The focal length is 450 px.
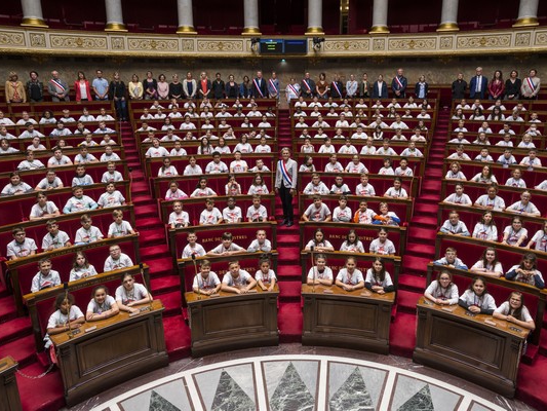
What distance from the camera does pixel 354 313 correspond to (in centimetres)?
456

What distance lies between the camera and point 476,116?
8.90 meters

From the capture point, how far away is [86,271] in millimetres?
4741

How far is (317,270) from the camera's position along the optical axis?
4817mm

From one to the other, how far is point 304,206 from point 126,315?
9.84ft

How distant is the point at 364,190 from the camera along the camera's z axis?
6381 millimetres

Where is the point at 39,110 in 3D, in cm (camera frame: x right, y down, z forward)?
(-470, -191, 921)

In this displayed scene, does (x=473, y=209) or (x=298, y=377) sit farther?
(x=473, y=209)

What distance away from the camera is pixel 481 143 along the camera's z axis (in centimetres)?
769

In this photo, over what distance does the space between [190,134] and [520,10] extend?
28.9 feet

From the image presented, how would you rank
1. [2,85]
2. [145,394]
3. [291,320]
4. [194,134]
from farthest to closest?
[2,85] → [194,134] → [291,320] → [145,394]

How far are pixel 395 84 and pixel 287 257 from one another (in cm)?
648

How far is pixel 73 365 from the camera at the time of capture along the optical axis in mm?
3901

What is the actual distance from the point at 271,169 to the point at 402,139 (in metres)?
2.58

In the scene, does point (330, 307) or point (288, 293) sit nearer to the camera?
point (330, 307)

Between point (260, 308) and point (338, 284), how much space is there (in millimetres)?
847

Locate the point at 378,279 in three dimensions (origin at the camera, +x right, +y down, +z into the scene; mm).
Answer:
(1076, 764, 4642)

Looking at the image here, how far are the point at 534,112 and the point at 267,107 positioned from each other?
5.45 meters

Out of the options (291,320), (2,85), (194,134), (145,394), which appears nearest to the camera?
(145,394)

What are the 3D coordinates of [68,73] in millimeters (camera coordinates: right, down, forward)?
(-5241, -3369, 11685)

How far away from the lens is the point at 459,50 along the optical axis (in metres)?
11.5

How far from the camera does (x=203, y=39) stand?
12.2 metres

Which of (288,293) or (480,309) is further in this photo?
(288,293)
